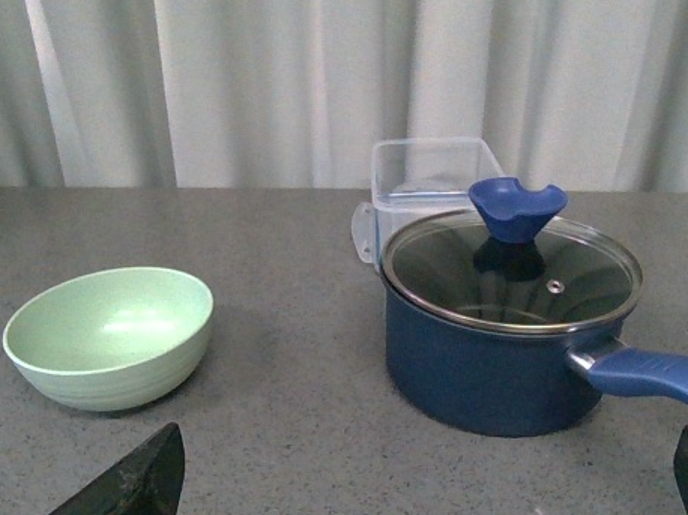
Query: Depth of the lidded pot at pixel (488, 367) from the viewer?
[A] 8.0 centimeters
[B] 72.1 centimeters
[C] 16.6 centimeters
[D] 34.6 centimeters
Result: D
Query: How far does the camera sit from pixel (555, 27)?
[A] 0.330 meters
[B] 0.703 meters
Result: B
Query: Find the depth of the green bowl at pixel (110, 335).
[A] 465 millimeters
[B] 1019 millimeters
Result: A
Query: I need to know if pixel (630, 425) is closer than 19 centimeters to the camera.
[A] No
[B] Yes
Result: A
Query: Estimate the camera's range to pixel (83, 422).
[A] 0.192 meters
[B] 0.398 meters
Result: B
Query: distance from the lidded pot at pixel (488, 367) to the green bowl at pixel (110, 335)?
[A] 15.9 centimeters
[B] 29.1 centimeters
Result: B
